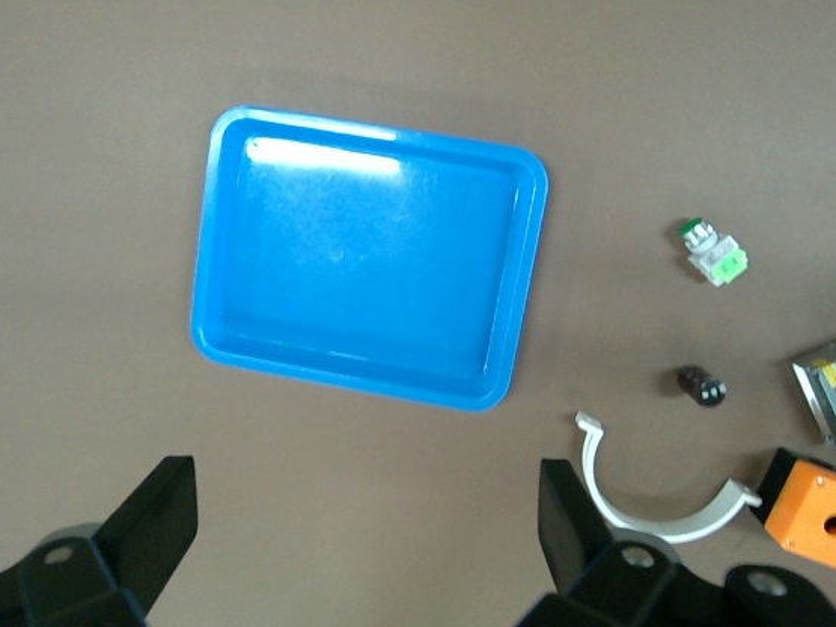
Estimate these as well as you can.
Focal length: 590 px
(1) how far is the blue tray at (369, 255) in front of gripper along the direction its pointing
Solution: 0.446 metres.
(2) Tell me whether the hand should shift up or down, as the wrist camera sees it, to point at the blue tray at (369, 255).
Solution: Up.
